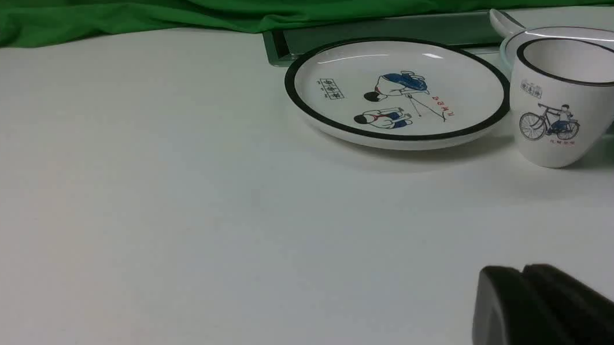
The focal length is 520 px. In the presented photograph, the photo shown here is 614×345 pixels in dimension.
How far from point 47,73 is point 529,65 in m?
0.444

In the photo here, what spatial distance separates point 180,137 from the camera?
431mm

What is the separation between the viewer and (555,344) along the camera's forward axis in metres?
0.084

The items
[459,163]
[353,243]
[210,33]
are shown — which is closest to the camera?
[353,243]

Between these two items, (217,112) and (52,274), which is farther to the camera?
(217,112)

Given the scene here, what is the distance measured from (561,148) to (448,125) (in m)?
0.091

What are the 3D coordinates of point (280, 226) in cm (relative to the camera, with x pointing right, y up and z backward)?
(-1.8, -3.6, -34.1)

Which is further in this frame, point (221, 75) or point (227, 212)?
point (221, 75)

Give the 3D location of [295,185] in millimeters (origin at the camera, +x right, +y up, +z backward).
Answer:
(-9, -10, -379)

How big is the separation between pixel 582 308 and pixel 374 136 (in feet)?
0.956

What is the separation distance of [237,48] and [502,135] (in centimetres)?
30.4

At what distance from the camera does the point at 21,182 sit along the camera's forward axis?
0.379m

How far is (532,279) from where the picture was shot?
4.19 inches

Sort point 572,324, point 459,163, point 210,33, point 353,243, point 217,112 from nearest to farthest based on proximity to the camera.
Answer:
1. point 572,324
2. point 353,243
3. point 459,163
4. point 217,112
5. point 210,33

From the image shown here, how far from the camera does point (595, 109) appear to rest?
0.337 m

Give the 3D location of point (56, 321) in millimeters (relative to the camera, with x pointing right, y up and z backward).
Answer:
(-132, -79, -280)

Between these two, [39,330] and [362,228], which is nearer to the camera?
[39,330]

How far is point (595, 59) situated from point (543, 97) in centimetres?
6.8

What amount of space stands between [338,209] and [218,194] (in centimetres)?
8.6

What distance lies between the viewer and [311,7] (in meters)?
0.605

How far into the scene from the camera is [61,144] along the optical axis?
0.420 meters

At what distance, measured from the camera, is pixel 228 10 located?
23.57 inches

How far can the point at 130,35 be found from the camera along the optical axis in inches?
24.05
